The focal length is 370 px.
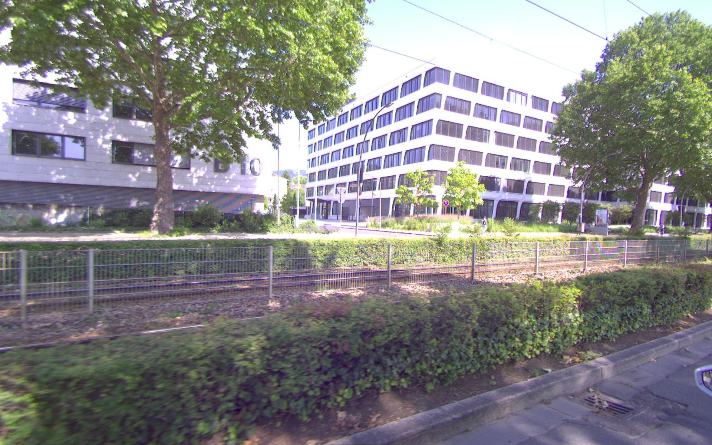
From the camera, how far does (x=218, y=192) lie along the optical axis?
31383 mm

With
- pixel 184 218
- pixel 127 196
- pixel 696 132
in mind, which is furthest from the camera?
pixel 696 132

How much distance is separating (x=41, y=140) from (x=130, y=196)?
8.85 meters

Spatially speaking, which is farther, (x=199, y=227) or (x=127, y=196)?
(x=127, y=196)

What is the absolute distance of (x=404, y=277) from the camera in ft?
28.0

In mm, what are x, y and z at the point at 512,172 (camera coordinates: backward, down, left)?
(-60648, -8335, -25561)

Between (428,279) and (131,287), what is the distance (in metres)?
6.09

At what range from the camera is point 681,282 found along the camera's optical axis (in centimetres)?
589

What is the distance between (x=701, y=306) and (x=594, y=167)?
49326mm

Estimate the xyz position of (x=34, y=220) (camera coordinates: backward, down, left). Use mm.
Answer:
(-19281, -228, 17128)

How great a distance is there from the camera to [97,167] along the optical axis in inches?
1048

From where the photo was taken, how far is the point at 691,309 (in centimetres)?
601

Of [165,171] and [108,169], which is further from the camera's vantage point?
[108,169]

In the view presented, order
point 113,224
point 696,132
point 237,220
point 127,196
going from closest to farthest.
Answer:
1. point 113,224
2. point 237,220
3. point 127,196
4. point 696,132

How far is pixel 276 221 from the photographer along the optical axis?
2607cm

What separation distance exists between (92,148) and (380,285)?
28146 mm

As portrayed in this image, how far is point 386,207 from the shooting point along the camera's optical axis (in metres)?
62.1

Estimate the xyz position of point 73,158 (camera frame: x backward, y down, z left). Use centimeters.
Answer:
(-2589, -451, 2024)

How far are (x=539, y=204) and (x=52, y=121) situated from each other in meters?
51.6

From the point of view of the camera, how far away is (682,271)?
5848mm

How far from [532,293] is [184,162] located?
3075cm

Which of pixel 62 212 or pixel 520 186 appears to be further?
pixel 520 186

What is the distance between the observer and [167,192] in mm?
18909
